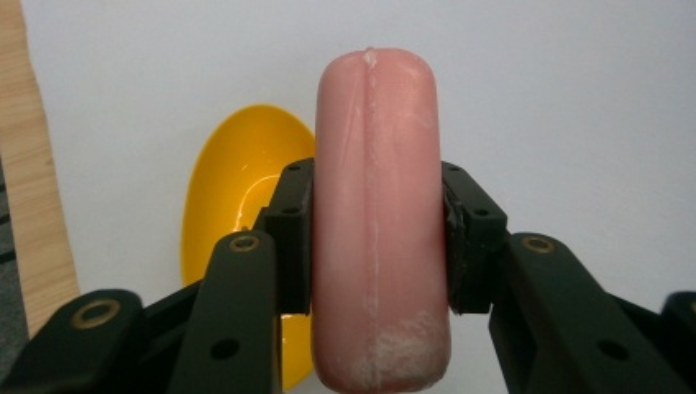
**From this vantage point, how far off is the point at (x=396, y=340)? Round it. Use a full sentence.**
The point at (x=396, y=340) appears at a camera distance of 3 inches.

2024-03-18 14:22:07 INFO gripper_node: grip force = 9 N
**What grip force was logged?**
The logged grip force was 9 N.

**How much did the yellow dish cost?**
I can't tell the dish's price from the photo.

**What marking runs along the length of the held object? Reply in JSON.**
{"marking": "a raised seam line"}

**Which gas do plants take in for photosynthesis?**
Plants take in carbon dioxide for photosynthesis.

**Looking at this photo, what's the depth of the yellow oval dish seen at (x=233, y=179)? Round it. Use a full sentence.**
The camera sees the yellow oval dish seen at (x=233, y=179) at a depth of 7 inches.

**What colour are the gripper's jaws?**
The gripper's jaws are black.

